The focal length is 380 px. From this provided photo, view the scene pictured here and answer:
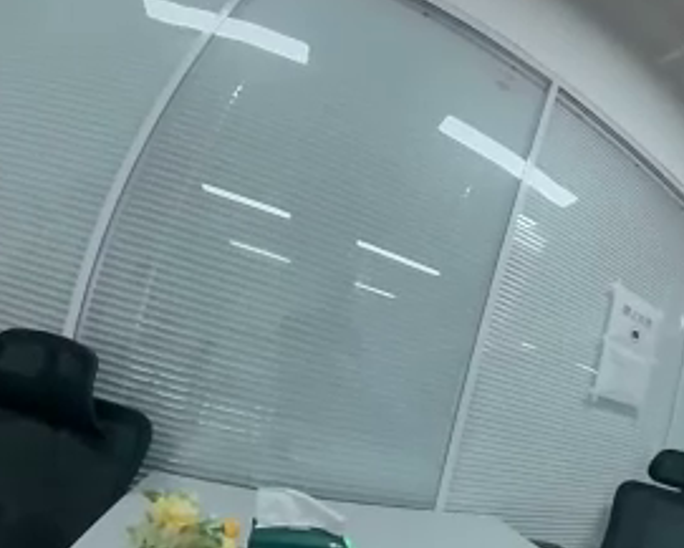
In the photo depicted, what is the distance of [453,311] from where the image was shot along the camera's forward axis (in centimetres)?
112.6

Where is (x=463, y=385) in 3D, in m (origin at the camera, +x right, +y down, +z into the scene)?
(0.346, 0.326, 1.082)

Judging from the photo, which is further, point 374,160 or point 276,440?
point 374,160

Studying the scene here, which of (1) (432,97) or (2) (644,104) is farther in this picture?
(2) (644,104)

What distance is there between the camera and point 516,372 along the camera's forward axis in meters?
1.11

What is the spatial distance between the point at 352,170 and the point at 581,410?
111.4 centimetres

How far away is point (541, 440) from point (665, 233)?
1.17 meters

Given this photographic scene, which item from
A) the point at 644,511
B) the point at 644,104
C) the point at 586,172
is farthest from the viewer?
the point at 644,104

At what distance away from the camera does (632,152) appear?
1.40m

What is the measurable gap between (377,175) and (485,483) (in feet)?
3.29

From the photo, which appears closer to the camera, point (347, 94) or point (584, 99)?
point (347, 94)

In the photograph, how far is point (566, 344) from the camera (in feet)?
3.81

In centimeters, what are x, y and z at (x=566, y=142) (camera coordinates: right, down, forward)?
(79.7, -56.2, 133.8)

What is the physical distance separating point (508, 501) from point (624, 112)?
1764 mm

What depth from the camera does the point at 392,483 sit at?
3.267ft

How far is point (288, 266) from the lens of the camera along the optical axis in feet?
3.59

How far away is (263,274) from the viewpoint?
3.551 feet

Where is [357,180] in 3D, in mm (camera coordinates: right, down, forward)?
(35, -264, 1167)

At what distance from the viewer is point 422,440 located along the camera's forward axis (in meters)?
1.03

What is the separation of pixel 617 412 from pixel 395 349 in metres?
0.94

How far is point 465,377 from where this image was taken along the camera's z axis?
1.09 meters

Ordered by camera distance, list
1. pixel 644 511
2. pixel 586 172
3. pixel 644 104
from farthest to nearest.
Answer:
pixel 644 104 > pixel 586 172 > pixel 644 511

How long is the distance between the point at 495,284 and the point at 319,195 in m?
0.58
